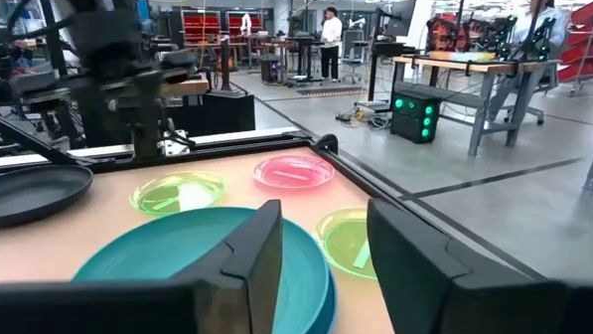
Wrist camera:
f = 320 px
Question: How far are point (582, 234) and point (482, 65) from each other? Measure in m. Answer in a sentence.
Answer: The estimated distance from point (482, 65) to point (582, 234) is 1.566m.

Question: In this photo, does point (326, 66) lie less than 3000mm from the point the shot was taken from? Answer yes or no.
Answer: no

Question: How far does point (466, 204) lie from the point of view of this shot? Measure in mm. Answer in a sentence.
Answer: The z-distance from the camera to point (466, 204) is 2200mm.

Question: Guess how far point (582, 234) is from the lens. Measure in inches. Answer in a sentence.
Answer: Relative to the camera, point (582, 234) sits at a depth of 74.4in.

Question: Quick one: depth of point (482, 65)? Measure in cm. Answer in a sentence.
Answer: Point (482, 65) sits 279.9cm from the camera.

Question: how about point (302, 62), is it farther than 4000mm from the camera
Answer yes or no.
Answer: yes

